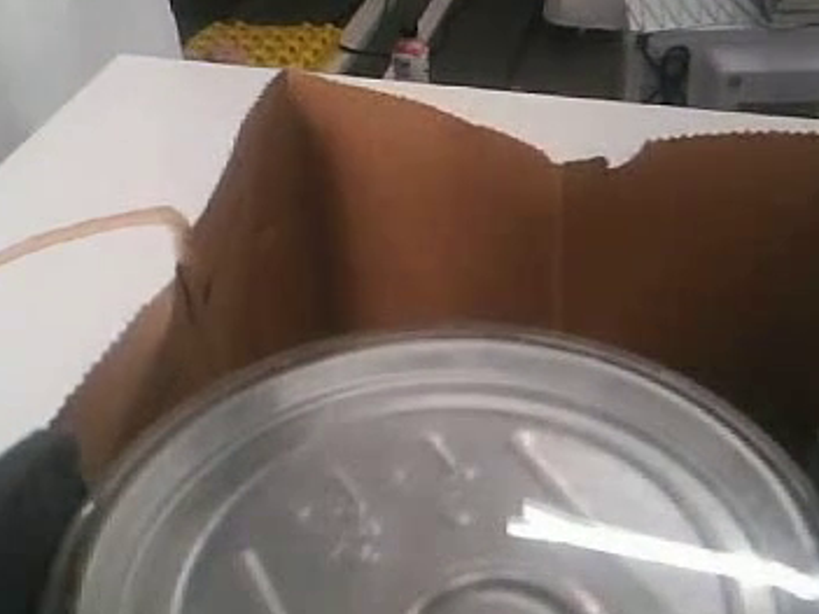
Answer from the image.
What distance is the carton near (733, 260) from the robot's fingertips in inches?

5.4

